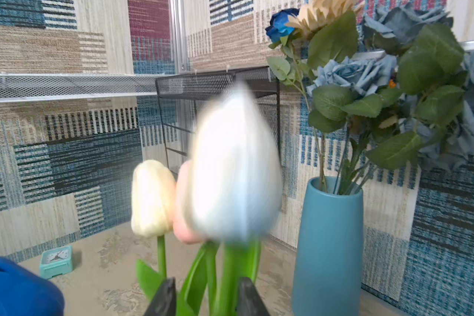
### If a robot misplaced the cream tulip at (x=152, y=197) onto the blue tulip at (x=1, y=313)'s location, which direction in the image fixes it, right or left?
right

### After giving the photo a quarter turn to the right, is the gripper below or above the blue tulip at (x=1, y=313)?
below

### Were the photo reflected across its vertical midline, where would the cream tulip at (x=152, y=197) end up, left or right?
right

